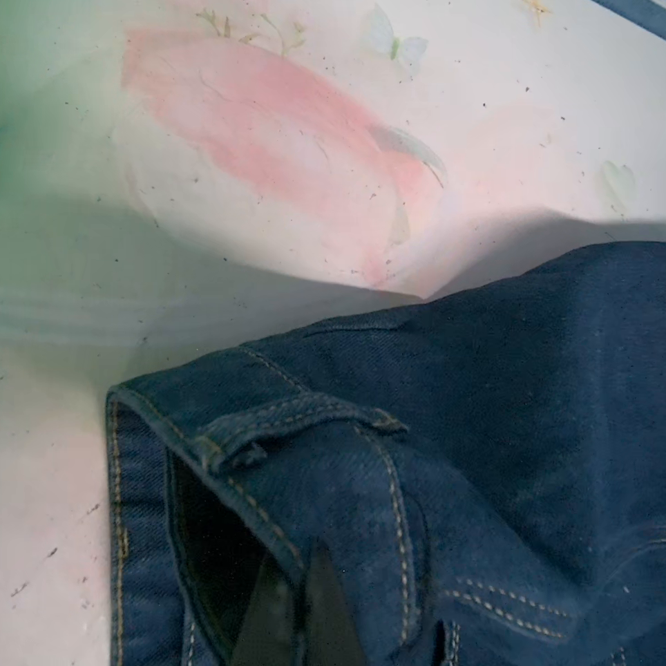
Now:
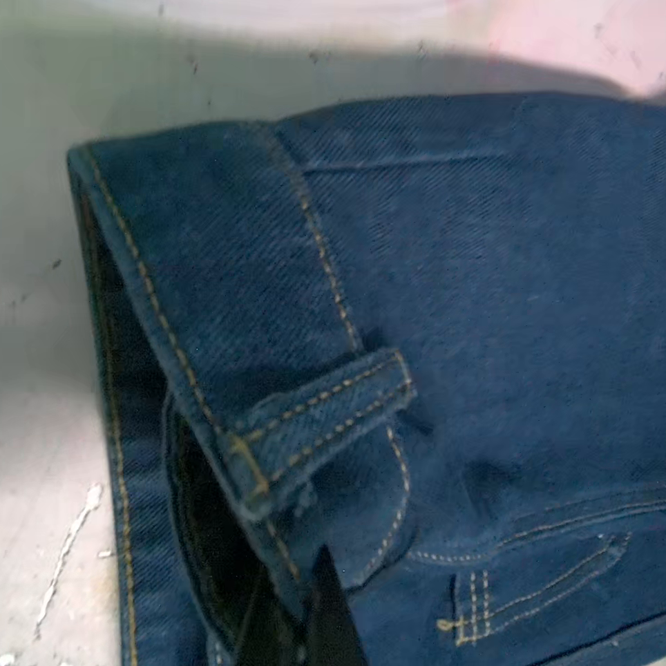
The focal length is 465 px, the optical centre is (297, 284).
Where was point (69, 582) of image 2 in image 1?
out of view
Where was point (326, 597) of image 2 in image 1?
on the gripper
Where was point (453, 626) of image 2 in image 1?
out of view
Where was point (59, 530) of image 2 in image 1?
out of view
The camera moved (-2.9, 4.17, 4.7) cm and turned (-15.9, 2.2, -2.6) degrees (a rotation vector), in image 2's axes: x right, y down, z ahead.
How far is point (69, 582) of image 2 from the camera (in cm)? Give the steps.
In image 1: out of view, so can't triangulate
Depth by eye ≈ 13.5 cm
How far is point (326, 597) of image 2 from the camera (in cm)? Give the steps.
In image 1: it moves with the camera, so can't triangulate
Depth by eye ≈ 7.6 cm
